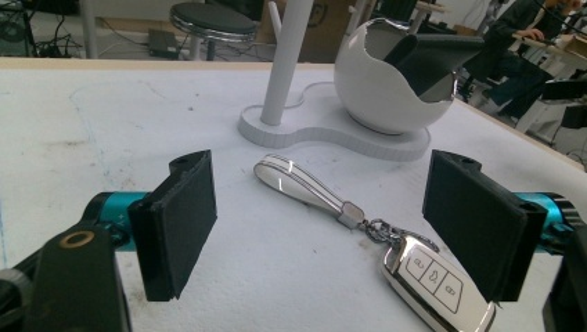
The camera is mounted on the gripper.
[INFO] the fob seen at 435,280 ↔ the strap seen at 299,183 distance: 105 millimeters
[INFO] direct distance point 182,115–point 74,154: 97 millimeters
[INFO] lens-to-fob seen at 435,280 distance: 177 millimeters
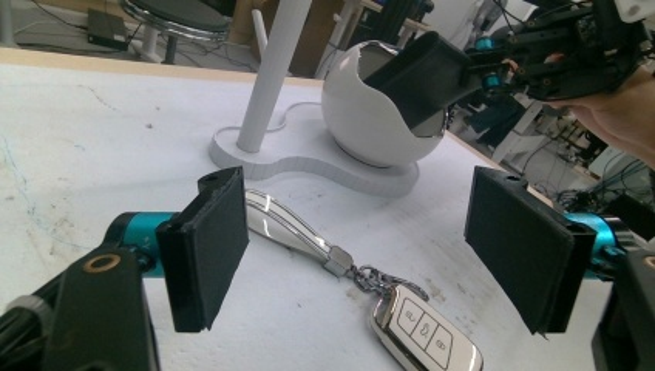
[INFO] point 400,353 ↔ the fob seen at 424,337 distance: 16 millimeters
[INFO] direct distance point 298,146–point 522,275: 253 millimeters
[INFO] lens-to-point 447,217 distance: 357 millimeters
